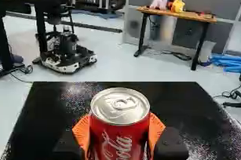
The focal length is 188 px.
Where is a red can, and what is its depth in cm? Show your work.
Position in the image: (121, 156)
Opposite edges: (94, 140), (143, 140)
Apparent size = 143 - 94 = 49 px
Real size: about 4.4 cm
Depth = focal length * real size / apparent size = 188 * 4.4 / 49 = 16.9 cm
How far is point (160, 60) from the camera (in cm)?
292.7
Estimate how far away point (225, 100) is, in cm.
208.5
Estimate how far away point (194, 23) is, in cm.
290.5
